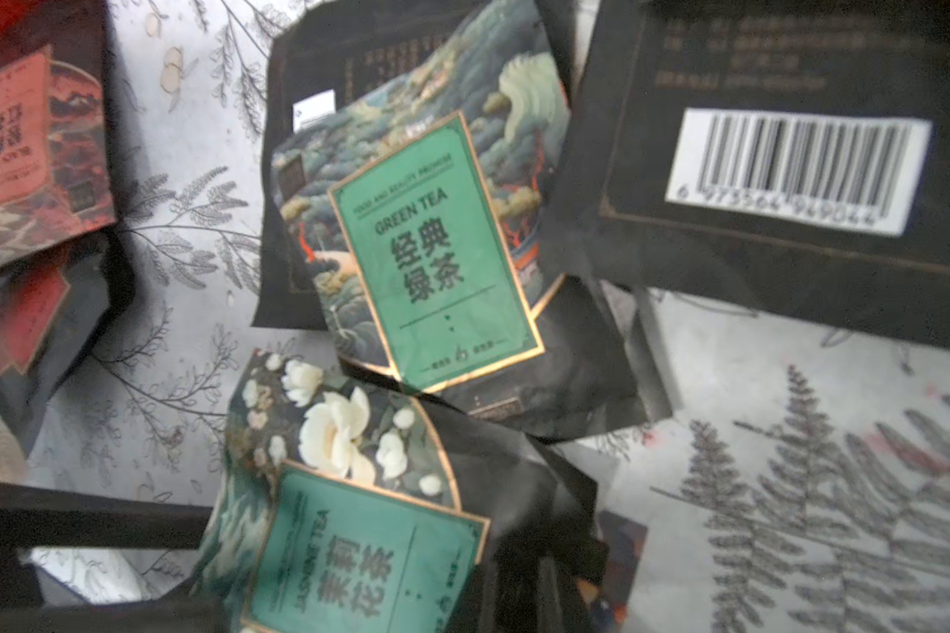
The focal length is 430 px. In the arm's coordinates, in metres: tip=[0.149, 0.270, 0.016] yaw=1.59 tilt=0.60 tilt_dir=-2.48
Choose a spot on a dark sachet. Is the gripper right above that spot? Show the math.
Dark sachet: at (550, 376)
Spot straight below the gripper: (519, 586)
Offset right in the picture ~ 0.007 m
Offset up in the picture ~ 0.044 m
Picture right, in the arm's axes = (cos(yaw), sin(yaw)) = (cos(1.59), sin(1.59)) = (-0.019, 1.000)
Picture up, in the arm's axes = (-sin(yaw), cos(yaw)) = (-1.000, -0.019)
Move = offset right * picture right + offset up * picture up = 0.007 * (-0.019, 1.000) + 0.044 * (-1.000, -0.019) = (-0.044, 0.006) m
New position = tip + move = (0.149, 0.270) + (-0.044, 0.006) = (0.105, 0.276) m
Distance to move = sqrt((-0.044)**2 + 0.006**2) = 0.044 m
Lined up (within 0.02 m)? 0.044 >= 0.02, so no
